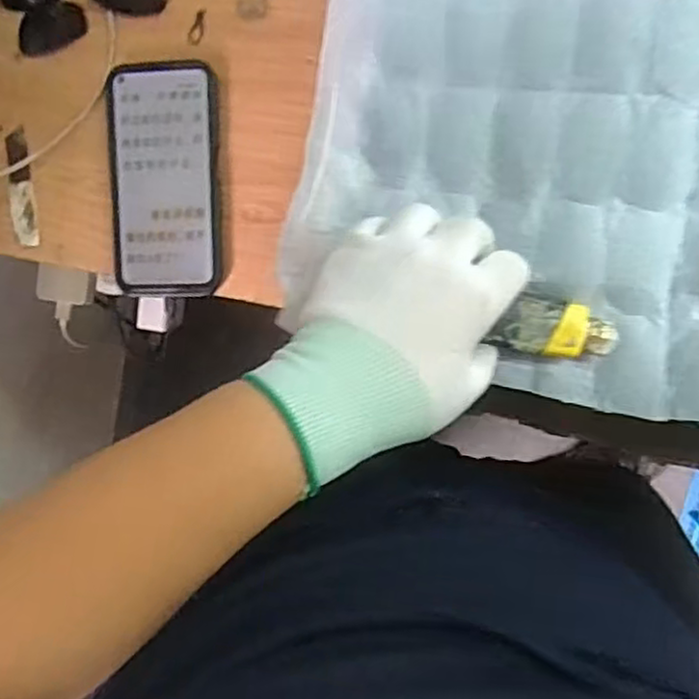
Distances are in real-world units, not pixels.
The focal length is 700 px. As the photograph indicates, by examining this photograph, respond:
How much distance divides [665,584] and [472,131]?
36.0 cm

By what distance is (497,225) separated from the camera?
40.7 centimetres

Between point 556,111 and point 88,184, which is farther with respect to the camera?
point 88,184

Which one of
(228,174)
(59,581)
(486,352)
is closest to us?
(59,581)

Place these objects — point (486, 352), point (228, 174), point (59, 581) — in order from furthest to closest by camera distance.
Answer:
point (228, 174)
point (486, 352)
point (59, 581)

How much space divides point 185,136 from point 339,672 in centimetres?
39.5

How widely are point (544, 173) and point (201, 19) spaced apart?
0.28 m

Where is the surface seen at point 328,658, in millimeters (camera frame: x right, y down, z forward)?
(-8, 118, 258)

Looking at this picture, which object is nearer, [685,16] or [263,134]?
[685,16]

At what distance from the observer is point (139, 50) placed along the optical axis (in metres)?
0.53

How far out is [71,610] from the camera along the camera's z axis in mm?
278

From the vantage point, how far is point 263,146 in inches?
20.88

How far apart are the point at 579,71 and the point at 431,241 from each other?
140 mm

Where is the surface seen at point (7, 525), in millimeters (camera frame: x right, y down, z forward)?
(-144, 75, 281)

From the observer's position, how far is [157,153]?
515 millimetres

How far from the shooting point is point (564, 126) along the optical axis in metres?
0.40

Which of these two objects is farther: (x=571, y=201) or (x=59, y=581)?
(x=571, y=201)

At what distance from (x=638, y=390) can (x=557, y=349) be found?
2.34 inches

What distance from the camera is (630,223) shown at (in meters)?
0.41

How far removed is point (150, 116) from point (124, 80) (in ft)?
0.10

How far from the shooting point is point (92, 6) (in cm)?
52.5

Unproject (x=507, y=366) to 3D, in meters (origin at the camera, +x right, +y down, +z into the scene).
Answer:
(0.089, 0.011, 0.404)

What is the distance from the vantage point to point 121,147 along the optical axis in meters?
0.52
